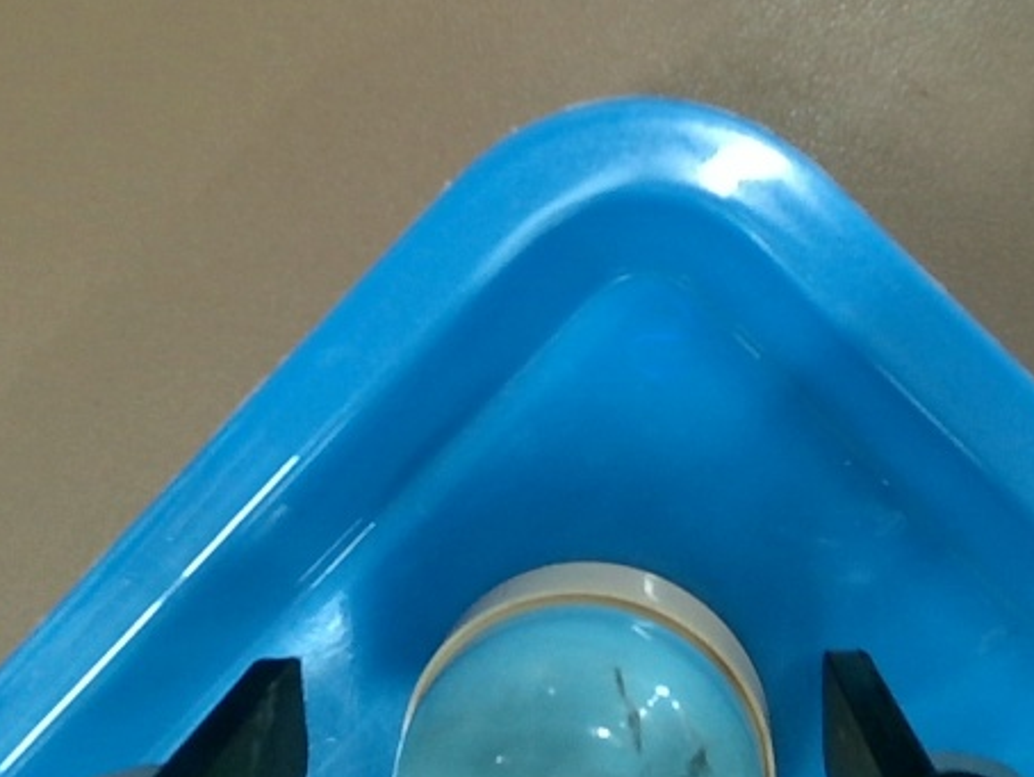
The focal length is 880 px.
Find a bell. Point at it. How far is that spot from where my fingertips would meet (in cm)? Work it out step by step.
Where the fingertips would meet: at (564, 670), depth: about 16.4 cm
Bell: at (584, 712), depth: about 12.9 cm
Ahead = object depth - fingertip depth = 12.9 - 16.4 = -3.5 cm
Right of the fingertips: about 0.5 cm
Down from the fingertips: about -0.7 cm
Total distance = sqrt(ahead^2 + right^2 + down^2) = sqrt((-3.5)^2 + 0.5^2 + (-0.7)^2) = 3.6 cm
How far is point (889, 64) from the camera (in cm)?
15.3
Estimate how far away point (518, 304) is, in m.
0.136
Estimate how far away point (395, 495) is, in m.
0.156
